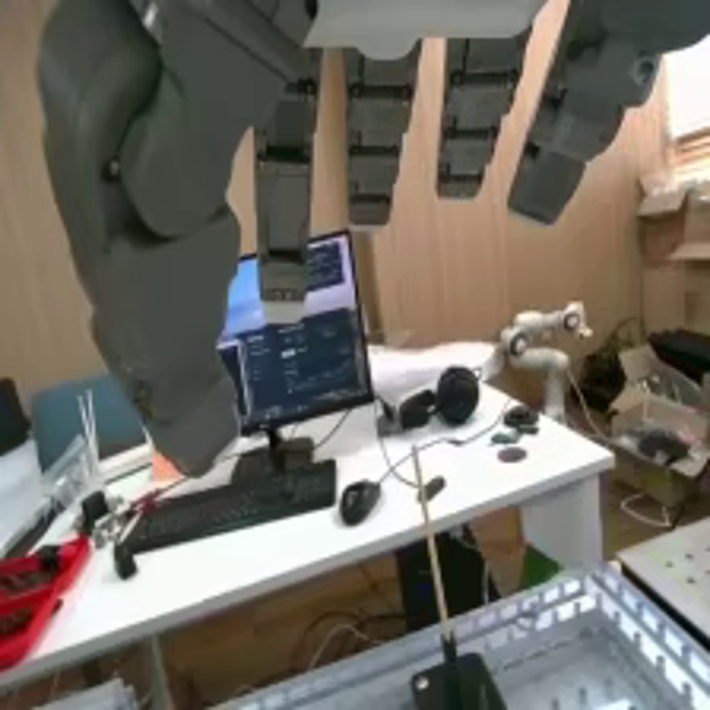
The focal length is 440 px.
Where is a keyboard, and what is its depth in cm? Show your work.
Pixel: (315, 486)
Opposite edges: (132, 531), (335, 482)
Size in the image = sqrt((335 - 132)^2 + (531 - 482)^2) = 209 px
Real size: about 42.8 cm
Distance from the camera = focal length * real size / size in the image = 440 * 42.8 / 209 = 90.1 cm
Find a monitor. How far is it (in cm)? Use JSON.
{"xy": [315, 366], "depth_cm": 104.5}
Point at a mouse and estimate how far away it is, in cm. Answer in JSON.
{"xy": [359, 499], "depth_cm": 79.1}
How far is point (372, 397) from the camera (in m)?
1.047
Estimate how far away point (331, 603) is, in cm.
178.3
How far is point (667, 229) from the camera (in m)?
2.777
